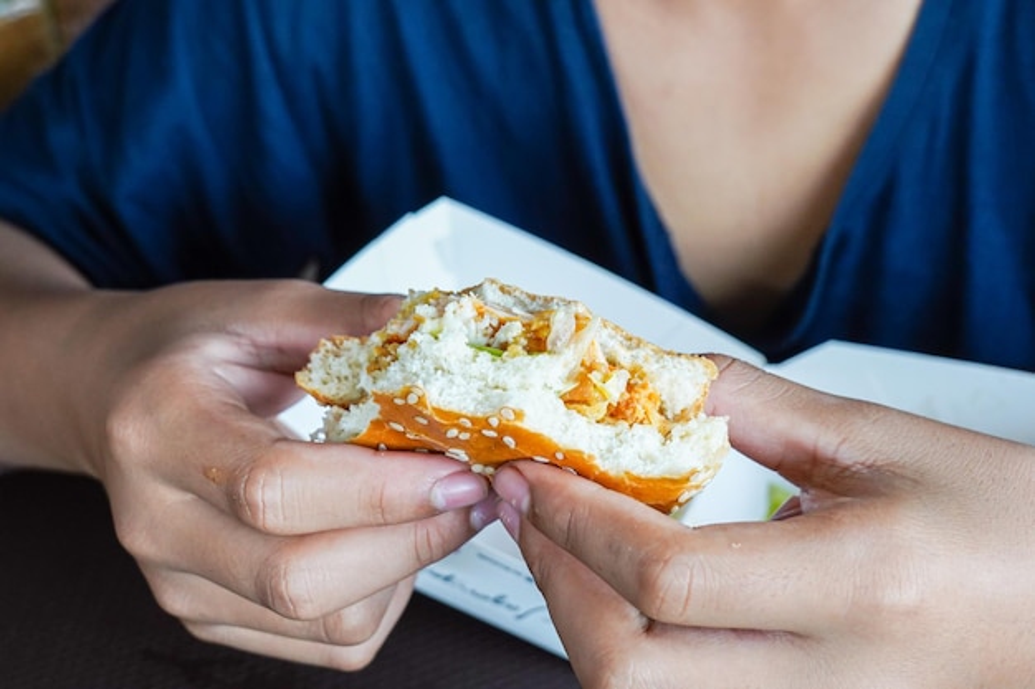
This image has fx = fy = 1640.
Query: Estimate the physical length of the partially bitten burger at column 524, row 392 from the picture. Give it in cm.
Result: 9.3
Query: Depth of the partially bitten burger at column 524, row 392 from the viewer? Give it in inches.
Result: 14.1
